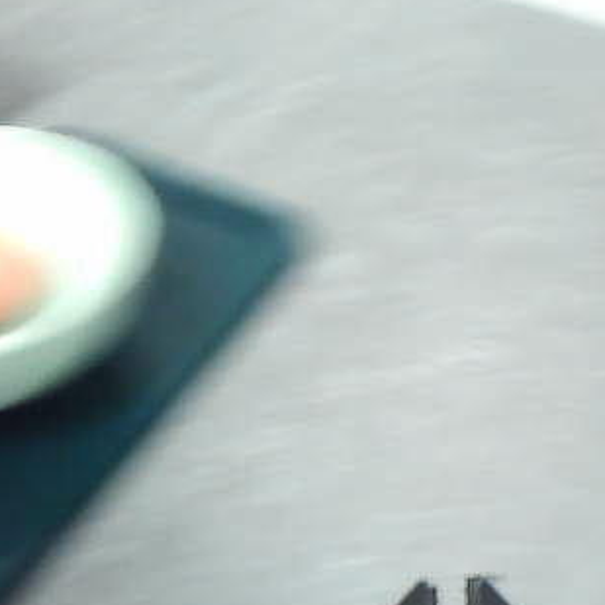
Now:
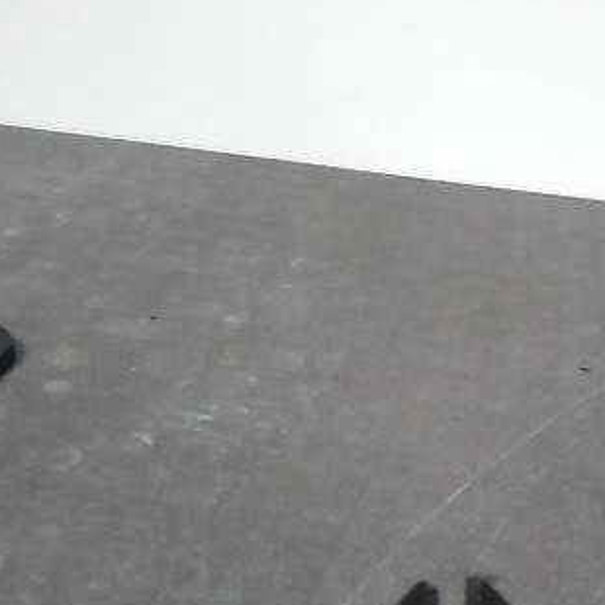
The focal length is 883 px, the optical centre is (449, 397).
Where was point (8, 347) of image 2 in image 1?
[296, 244]
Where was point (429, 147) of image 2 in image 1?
out of view
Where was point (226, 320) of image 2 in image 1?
[501, 232]
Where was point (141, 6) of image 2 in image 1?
out of view
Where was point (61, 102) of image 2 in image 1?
out of view
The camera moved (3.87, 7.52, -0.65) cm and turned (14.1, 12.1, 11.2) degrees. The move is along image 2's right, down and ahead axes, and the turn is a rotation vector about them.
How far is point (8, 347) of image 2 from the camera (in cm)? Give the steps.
Match in image 1: (296, 244)
Lens distortion: small
Corrected for the turn = (296, 244) rotated by (-14.1, -12.1, -11.2) degrees = (89, 513)
Parallax in y = 513 − 347 = 166 px
Pixels from centre = 513 − 397 = 116 px
Depth = (focal length × move down − pixels from centre × move ahead) ÷ parallax = (883 × 7.52 − 116 × (-0.65)) ÷ 166 = (6640.16 − (-75.4)) ÷ 166 = 6715.56 ÷ 166 = 40.5 cm
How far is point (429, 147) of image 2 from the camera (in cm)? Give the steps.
Match in image 1: out of view, so can't triangulate
Depth ≈ 69.4 cm
